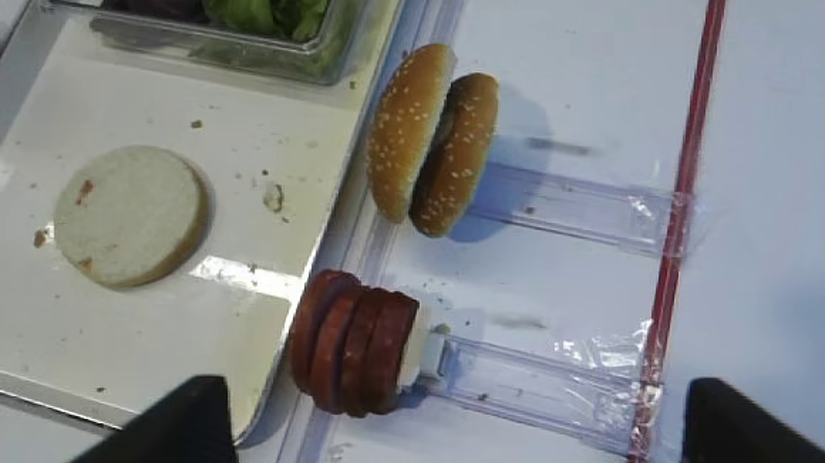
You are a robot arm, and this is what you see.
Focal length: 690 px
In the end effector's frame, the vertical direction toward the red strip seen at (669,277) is down.
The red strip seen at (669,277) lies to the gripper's right.
